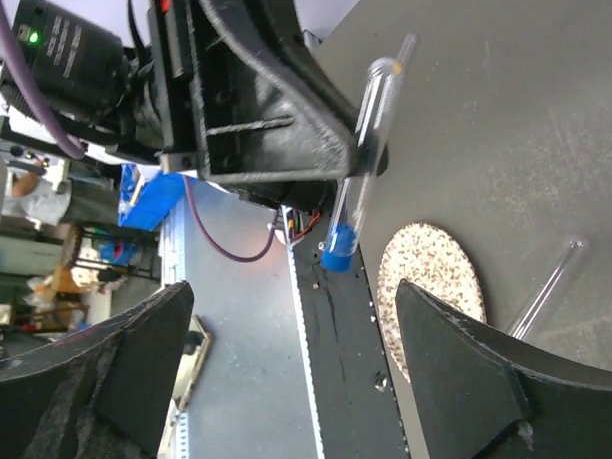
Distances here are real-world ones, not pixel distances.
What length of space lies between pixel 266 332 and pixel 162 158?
435 mm

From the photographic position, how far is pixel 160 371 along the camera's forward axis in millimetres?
108

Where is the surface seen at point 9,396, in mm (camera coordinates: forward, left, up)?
(53, 41, -23)

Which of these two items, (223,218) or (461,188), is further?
(223,218)

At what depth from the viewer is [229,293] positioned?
2.243 feet

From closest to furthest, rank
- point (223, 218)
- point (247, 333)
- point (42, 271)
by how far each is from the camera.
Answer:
point (247, 333), point (223, 218), point (42, 271)

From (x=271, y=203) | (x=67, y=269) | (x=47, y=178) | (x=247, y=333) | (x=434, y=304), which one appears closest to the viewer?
(x=434, y=304)

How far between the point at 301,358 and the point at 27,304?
15.915ft

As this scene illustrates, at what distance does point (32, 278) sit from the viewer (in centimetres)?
467.2

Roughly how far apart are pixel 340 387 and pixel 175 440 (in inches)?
17.89

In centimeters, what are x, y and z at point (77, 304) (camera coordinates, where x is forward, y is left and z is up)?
(433.7, 256.9, -84.3)

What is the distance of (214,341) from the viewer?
0.689m

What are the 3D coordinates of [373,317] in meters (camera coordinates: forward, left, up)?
(0.437, -0.075, -0.099)

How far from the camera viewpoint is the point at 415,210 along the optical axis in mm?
426

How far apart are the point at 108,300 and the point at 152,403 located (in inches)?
175.39

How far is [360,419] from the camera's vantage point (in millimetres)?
419

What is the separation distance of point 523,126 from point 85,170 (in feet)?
11.514

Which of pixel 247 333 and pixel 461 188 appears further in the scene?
pixel 247 333

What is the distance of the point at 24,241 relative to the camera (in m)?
5.022

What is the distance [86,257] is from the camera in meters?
3.160

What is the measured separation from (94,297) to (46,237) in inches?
68.54

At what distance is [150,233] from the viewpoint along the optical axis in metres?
3.177
